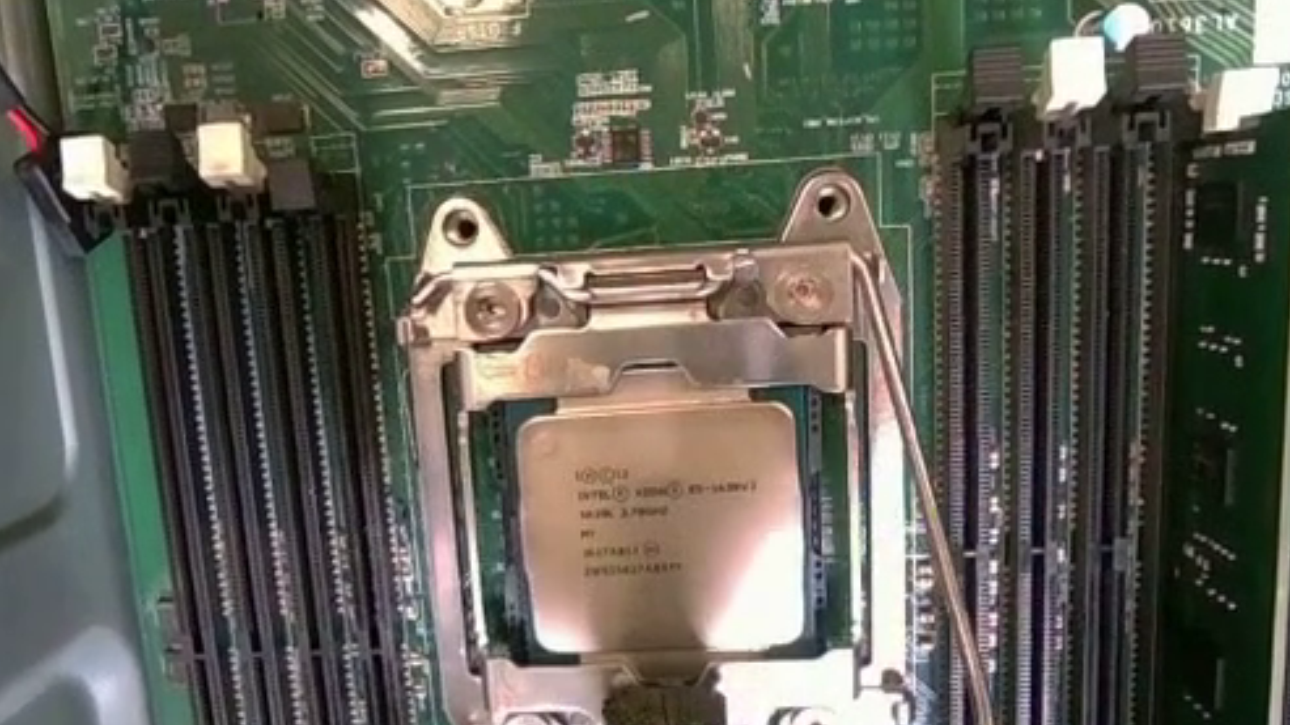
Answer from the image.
* **the cpu at (660, 530) width estimate:** 1.7 inches.
* **the thin metal lever at (940, 545) depth estimate:** 6.3 inches.
* **the cpu at (660, 530) to the thin metal lever at (940, 545) straight line:** 1.7 inches.
